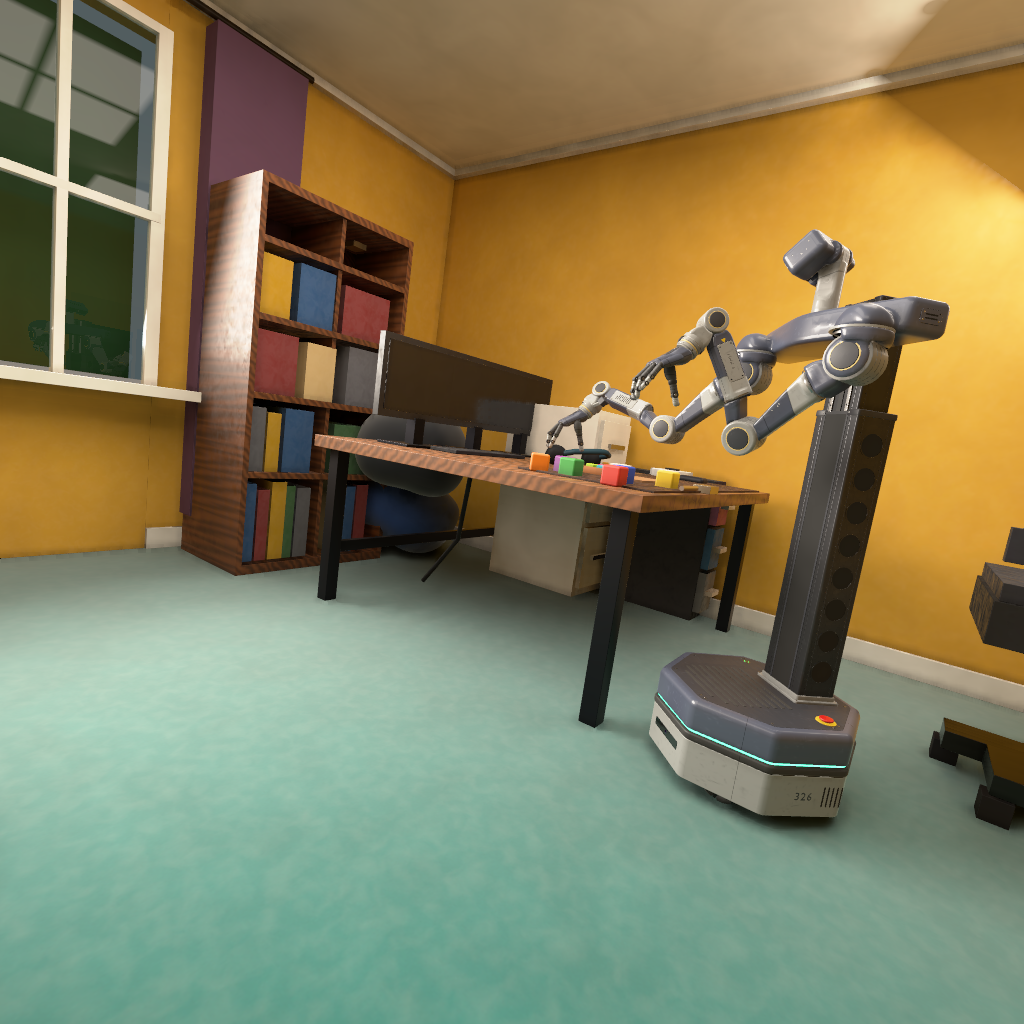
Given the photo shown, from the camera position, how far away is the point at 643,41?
8.361ft

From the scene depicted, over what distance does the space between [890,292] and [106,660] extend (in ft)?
11.399

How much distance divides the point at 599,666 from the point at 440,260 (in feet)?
11.585

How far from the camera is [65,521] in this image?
104.61 inches

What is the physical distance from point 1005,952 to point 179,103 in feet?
13.624

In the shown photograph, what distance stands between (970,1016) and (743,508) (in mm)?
2103

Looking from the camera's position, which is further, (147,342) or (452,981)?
(147,342)

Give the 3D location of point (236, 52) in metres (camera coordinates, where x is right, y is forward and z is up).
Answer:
(-1.334, 2.701, 2.226)

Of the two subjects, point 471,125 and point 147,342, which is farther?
point 471,125

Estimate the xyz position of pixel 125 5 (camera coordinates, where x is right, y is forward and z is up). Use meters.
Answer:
(-1.680, 2.424, 2.202)

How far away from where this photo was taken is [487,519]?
4.070 meters

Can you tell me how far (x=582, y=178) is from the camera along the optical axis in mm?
3528

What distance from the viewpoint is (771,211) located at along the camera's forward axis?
2.888m

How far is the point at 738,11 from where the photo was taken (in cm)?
230.6

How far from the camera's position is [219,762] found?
132.2 centimetres

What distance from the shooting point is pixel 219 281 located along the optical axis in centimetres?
270.1

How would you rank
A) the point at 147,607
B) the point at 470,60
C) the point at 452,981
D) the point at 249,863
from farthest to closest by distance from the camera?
the point at 470,60, the point at 147,607, the point at 249,863, the point at 452,981

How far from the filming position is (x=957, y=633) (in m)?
2.491

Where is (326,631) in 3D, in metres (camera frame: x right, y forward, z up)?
(-0.727, 2.185, -0.468)

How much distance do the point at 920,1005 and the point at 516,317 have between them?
3.703 meters

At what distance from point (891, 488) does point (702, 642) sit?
114.0 centimetres

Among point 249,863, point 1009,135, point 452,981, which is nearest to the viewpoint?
point 452,981
